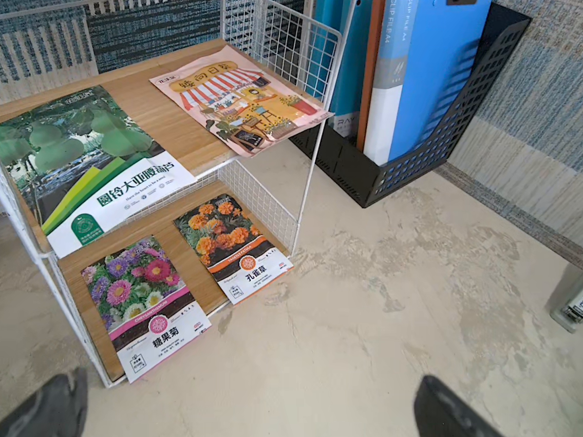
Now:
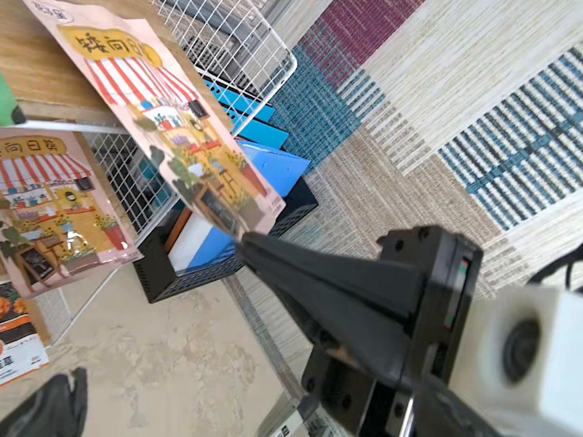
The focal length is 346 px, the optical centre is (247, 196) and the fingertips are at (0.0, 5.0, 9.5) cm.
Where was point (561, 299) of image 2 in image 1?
out of view
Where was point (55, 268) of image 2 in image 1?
[263, 137]
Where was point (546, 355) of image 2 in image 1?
out of view
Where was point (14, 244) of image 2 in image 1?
[227, 131]
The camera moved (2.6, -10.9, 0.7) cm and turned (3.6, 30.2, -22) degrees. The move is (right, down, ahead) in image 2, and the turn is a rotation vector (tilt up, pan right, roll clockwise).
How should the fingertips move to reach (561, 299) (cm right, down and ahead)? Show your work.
In image 1: out of view, so can't triangulate
Depth ≈ 8.6 cm
Right of the camera ≈ 7.9 cm
Down from the camera ≈ 2.4 cm
Offset = (right, down, depth) − fingertips = (7.9, 2.4, 8.6) − (0.0, 5.0, 9.5) = (7.9, -2.6, -0.9) cm
Would closing now pinch that exact spot? no
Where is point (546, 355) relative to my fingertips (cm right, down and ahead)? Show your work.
In image 1: out of view, so can't triangulate
Depth ≈ 8.3 cm
Right of the camera ≈ 7.3 cm
Down from the camera ≈ 3.6 cm
Offset = (right, down, depth) − fingertips = (7.3, 3.6, 8.3) − (0.0, 5.0, 9.5) = (7.3, -1.4, -1.2) cm
Would closing now pinch that exact spot? no
